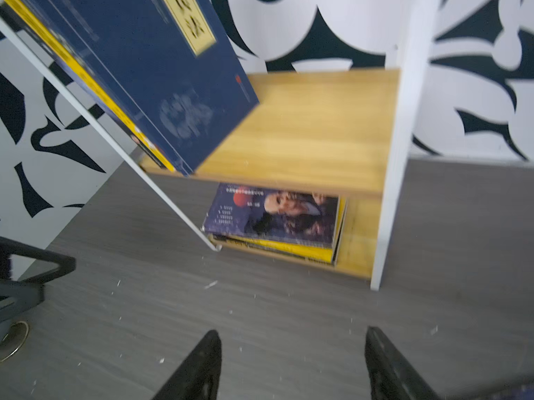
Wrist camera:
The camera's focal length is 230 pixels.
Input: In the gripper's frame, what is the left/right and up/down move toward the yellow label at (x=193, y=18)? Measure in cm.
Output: The sideways and vertical offset from the gripper's axis to the yellow label at (x=193, y=18) is 10.5 centimetres to the left and 13.8 centimetres up.
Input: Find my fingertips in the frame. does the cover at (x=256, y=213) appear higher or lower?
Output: The cover at (x=256, y=213) is higher in the frame.
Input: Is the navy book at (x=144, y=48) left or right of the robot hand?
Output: Looks like left.
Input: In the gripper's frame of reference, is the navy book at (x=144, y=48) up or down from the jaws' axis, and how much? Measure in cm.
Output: The gripper's vertical error to the navy book at (x=144, y=48), expressed in its own frame, is 10.9 centimetres up.
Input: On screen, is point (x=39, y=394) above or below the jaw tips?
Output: Point (x=39, y=394) appears below the jaw tips in the picture.
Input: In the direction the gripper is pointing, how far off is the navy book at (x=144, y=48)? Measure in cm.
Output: About 17.3 centimetres.
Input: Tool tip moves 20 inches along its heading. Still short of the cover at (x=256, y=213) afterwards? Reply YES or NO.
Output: NO.
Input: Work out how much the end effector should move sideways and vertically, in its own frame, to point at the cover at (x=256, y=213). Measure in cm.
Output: The in-plane displacement from the gripper axis to the cover at (x=256, y=213) amounts to 6.9 centimetres to the left and 8.8 centimetres down.
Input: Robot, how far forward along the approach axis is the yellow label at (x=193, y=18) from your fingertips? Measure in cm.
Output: 21.8 centimetres ahead.
